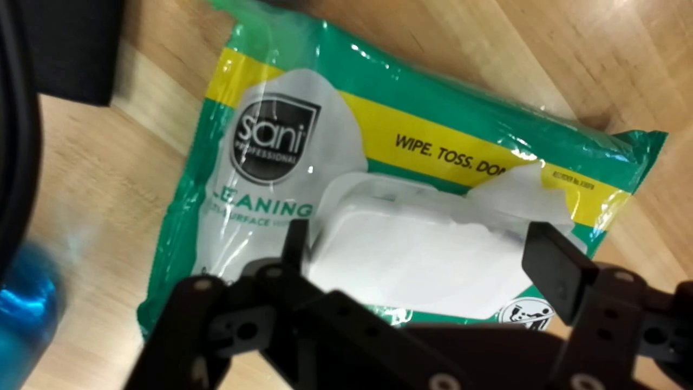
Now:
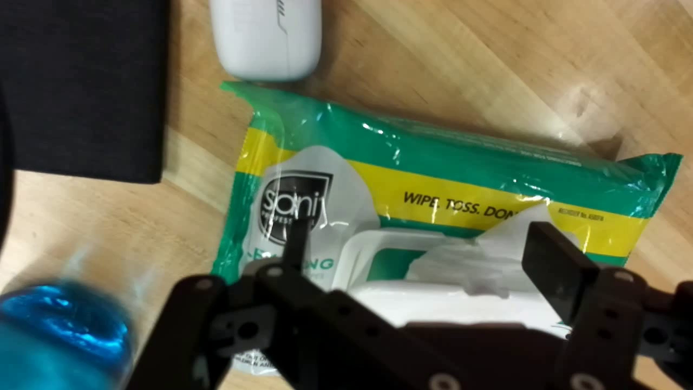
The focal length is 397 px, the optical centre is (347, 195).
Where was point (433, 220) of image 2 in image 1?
[423, 169]
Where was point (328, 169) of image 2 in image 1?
[316, 99]
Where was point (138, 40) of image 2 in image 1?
out of view
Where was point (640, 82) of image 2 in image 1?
[634, 57]
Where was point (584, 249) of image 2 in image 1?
[573, 219]
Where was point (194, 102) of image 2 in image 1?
[159, 15]
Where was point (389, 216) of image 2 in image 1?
[377, 160]
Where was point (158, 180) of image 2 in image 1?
[106, 103]
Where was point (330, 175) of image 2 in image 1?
[318, 107]
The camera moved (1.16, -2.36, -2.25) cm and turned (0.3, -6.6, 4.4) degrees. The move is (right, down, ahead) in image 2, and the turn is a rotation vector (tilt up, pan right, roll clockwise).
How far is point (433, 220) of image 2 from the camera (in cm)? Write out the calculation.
In image 1: (423, 169)
Lens distortion: small
Without the rotation = (423, 169) rotated by (-0.3, 6.6, -4.4) degrees = (469, 163)
Shift in y = 163 - 220 = -57 px
Pixels from centre = 163 - 195 = -32 px
Depth = (focal length · move down - pixels from centre · move ahead) / shift = (397 · (-2.36) - (-32) · (-2.25)) / (-57) = (-936.92 - 72) / (-57) = -1008.92 / (-57) = 17.7 cm
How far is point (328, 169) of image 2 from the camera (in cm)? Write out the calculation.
In image 1: (316, 99)
Lens distortion: small
Without the rotation = (316, 99) rotated by (-0.3, 6.6, -4.4) degrees = (355, 102)
Shift in y = 102 - 169 = -67 px
Pixels from centre = 102 - 195 = -93 px
Depth = (focal length · move down - pixels from centre · move ahead) / shift = (397 · (-2.36) - (-93) · (-2.25)) / (-67) = (-936.92 - 209.25) / (-67) = -1146.17 / (-67) = 17.1 cm
